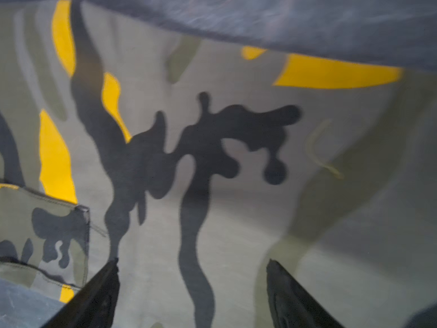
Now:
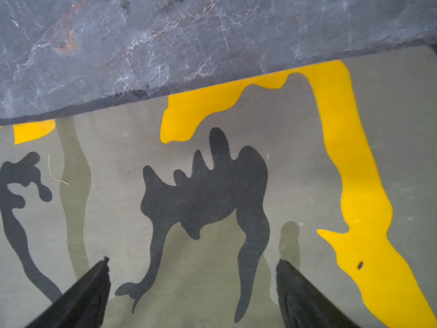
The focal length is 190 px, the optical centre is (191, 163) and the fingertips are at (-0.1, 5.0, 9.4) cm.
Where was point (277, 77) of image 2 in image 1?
out of view
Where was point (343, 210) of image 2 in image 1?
out of view
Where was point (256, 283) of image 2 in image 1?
out of view
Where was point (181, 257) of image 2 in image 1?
out of view
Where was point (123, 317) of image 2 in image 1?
out of view
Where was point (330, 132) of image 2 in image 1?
out of view
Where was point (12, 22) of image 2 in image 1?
out of view
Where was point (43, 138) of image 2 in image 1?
[339, 91]
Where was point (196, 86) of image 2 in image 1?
out of view
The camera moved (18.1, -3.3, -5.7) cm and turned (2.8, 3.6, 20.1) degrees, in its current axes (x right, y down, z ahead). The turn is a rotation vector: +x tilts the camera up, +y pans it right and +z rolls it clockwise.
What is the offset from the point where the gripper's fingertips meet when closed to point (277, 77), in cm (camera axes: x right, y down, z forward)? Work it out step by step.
Match in image 1: out of view, so can't triangulate
Depth ≈ 12.7 cm
Right of the camera ≈ 5.8 cm
Down from the camera ≈ -5.4 cm
Offset = (right, down, depth) − fingertips = (5.8, -5.4, 12.7) − (-0.1, 5.0, 9.4) = (5.9, -10.4, 3.3) cm
Would closing now pinch that exact spot? no
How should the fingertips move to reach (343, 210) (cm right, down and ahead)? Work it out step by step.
Match in image 1: out of view, so can't triangulate
Depth ≈ 13.5 cm
Right of the camera ≈ 10.8 cm
Down from the camera ≈ 3.1 cm
Offset = (right, down, depth) − fingertips = (10.8, 3.1, 13.5) − (-0.1, 5.0, 9.4) = (10.9, -1.9, 4.1) cm
Would closing now pinch that exact spot? no
